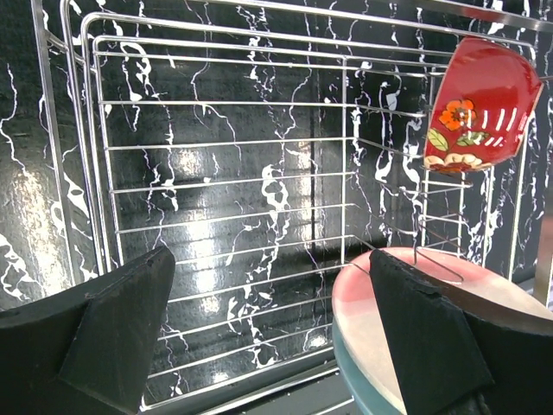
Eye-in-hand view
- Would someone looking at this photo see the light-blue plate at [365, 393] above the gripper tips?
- no
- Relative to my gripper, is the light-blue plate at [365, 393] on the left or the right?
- right
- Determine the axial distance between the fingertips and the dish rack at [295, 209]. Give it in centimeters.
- 13.0 cm
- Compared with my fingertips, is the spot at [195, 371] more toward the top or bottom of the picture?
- bottom
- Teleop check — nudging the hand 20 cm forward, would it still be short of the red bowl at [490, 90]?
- no
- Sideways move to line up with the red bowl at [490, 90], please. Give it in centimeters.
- 16.2 cm right
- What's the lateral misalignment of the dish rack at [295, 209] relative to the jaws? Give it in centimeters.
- 1.8 cm right
